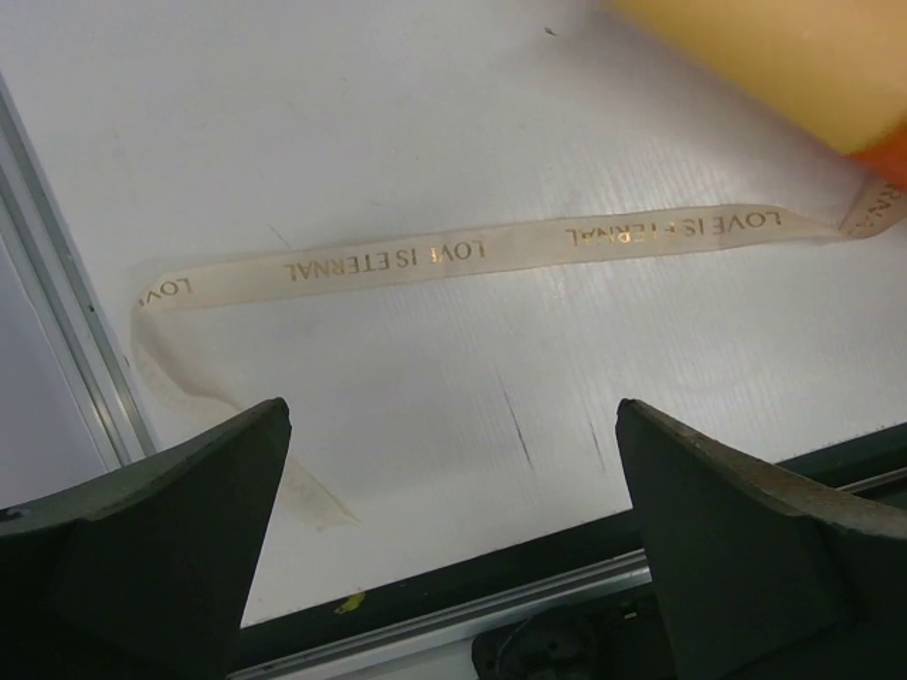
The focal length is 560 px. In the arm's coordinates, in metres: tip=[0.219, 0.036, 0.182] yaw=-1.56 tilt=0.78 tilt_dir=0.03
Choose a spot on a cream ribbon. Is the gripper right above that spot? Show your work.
Cream ribbon: at (685, 230)
Where the gripper would land: (459, 348)
Error right in the picture ~ 0.125 m
Error up in the picture ~ 0.065 m
Picture right, in the arm's axes = (cos(yaw), sin(yaw)) = (cos(-1.56), sin(-1.56)) = (0.011, -1.000)
Picture up, in the arm's axes = (-sin(yaw), cos(yaw)) = (1.000, 0.011)
Move = error right * picture right + error up * picture up = 0.125 * (0.011, -1.000) + 0.065 * (1.000, 0.011) = (0.066, -0.124) m
Target = tip + move = (0.219, 0.036) + (0.066, -0.124) = (0.285, -0.088) m
Distance to move = sqrt(0.066**2 + (-0.124)**2) = 0.140 m
Lined up (within 0.02 m)? 0.140 >= 0.02, so no
